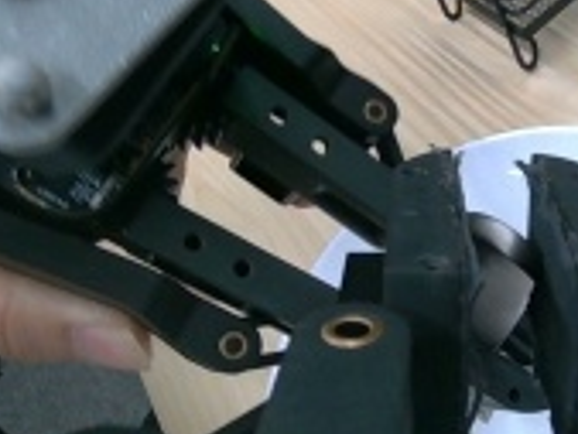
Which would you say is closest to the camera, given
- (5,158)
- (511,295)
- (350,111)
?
(511,295)

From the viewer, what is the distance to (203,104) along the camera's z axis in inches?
5.92

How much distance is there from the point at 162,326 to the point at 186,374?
223 mm

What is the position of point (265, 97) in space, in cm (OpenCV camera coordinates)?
(-0.4, -2.4, 14.8)

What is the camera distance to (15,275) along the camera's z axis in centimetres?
14.8

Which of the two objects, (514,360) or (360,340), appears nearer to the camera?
(360,340)

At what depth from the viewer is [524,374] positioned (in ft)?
0.487

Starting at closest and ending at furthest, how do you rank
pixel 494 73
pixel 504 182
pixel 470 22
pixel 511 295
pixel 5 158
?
pixel 511 295 → pixel 5 158 → pixel 504 182 → pixel 494 73 → pixel 470 22

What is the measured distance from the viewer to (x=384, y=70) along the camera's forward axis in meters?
0.392

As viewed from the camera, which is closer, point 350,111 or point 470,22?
point 350,111

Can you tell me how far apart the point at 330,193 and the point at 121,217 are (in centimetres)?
4.3

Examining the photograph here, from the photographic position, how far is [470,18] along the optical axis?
0.381m

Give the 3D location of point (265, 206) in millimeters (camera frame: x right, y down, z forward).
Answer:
(-10, -6, 386)

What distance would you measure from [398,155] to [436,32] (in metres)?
0.244

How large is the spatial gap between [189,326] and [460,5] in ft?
0.986

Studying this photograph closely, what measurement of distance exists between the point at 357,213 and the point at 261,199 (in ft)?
0.749

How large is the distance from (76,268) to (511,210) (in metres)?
0.206

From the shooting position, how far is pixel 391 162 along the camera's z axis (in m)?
0.165

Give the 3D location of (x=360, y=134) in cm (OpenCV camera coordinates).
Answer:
(1.6, -1.7, 15.7)

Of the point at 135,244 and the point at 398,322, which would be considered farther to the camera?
the point at 135,244

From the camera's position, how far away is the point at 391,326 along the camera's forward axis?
0.072 meters

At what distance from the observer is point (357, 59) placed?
1.338ft

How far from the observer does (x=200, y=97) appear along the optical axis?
0.480 ft
